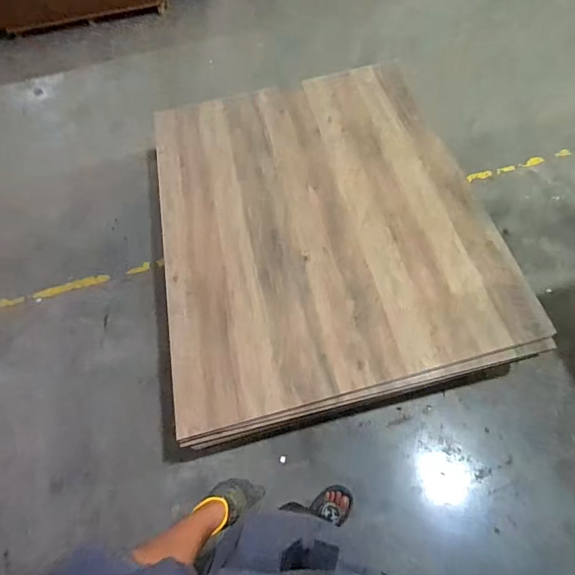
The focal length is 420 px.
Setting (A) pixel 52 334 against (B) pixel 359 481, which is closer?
(B) pixel 359 481

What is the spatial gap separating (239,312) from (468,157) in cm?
153.1

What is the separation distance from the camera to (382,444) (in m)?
1.586

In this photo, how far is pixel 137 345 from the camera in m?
1.946

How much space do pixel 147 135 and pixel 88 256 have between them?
2.217ft

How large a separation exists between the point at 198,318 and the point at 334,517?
0.816m

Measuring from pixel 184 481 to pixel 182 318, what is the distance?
0.628 metres

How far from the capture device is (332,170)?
165.9 centimetres

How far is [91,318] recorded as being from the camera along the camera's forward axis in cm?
196.4

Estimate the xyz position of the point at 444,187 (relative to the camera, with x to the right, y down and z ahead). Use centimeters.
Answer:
(63.7, -40.8, 161.8)

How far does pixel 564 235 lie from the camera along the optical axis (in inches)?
71.64

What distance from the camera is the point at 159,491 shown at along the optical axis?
1630mm

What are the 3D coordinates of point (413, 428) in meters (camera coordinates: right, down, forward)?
(0.480, 0.530, 1.577)

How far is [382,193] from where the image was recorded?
159.0cm

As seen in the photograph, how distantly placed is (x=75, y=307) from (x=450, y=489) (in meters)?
1.722

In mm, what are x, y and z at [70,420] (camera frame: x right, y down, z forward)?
(-864, 528, 1814)

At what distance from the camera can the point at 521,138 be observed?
200.9 cm

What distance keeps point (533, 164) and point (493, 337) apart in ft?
4.061

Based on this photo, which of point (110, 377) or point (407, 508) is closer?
point (407, 508)

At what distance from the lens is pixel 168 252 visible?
5.079 feet

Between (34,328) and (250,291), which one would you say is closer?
(250,291)
